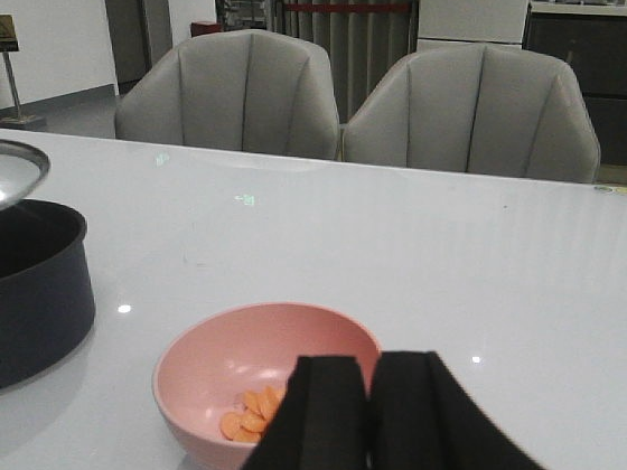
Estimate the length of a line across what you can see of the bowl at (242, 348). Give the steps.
True size ≈ 13.2 cm
Opposite edges: (169, 428), (345, 316)
Size in the image = √((345 - 169)² + (428 - 316)²) = 209 px
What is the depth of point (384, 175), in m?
0.854
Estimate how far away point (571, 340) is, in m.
0.461
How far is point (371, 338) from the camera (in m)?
0.356
